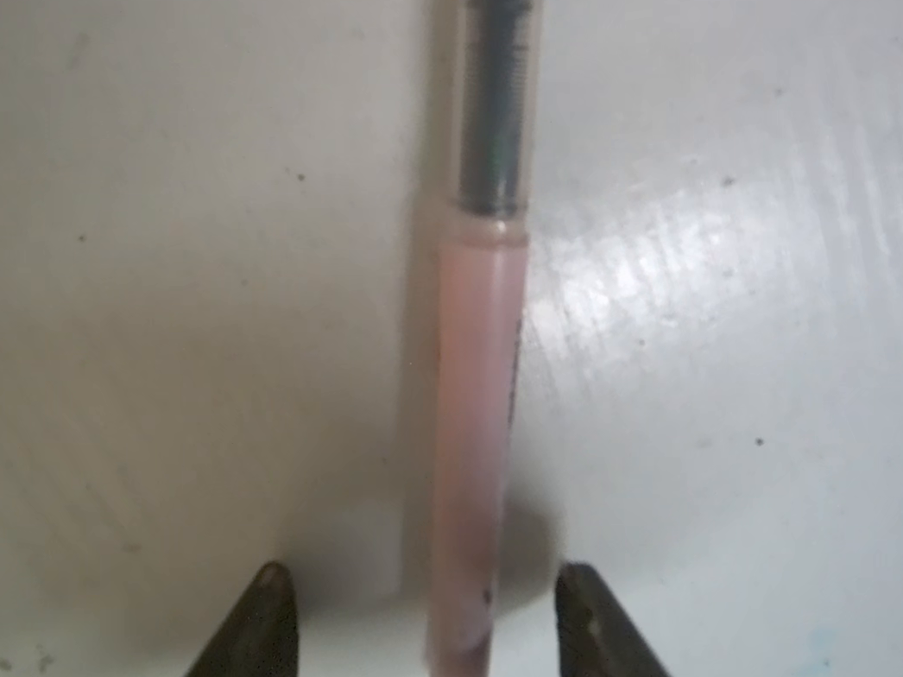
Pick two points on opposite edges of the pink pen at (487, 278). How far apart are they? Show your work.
Actual span ≈ 1.2 cm
Endpoints: (439, 275), (524, 282)
Span in pixels = √((524 - 439)² + (282 - 275)²) = 85 px
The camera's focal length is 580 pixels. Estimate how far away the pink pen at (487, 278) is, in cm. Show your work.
Distance = focal length · actual span / span in pixels = 580 · 1.2 / 85 = 8.2 cm
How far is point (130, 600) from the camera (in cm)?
9.5
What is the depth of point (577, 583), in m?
0.086
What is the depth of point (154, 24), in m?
0.071
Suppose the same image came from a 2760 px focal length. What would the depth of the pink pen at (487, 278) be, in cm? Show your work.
Distance = focal length · actual span / span in pixels = 2760 · 1.2 / 85 = 39.0 cm
